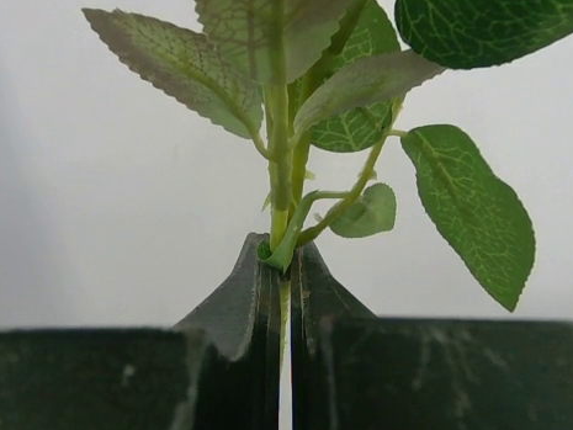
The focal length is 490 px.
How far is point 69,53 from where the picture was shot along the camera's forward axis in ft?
1.420

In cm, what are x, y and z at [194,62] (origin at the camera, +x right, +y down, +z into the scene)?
(-1.9, -3.1, 9.7)

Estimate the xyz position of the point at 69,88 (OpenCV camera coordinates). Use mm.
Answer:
(-202, -119, 446)

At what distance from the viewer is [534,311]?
48.4 cm

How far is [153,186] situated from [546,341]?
1.545ft

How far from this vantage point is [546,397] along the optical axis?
0.104 ft

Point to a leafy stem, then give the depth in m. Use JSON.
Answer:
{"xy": [279, 154], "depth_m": 0.111}

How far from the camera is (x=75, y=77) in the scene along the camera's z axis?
441mm

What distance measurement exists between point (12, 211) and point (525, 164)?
512 mm

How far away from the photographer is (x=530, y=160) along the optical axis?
420mm

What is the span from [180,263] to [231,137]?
15.1cm

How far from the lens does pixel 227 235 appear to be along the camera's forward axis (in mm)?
490

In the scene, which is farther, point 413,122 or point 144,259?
point 144,259

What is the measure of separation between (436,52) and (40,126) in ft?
1.525

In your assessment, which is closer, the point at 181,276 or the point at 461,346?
the point at 461,346

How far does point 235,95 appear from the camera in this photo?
0.337 ft

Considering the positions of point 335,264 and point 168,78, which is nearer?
point 168,78

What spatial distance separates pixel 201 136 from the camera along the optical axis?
17.72 inches
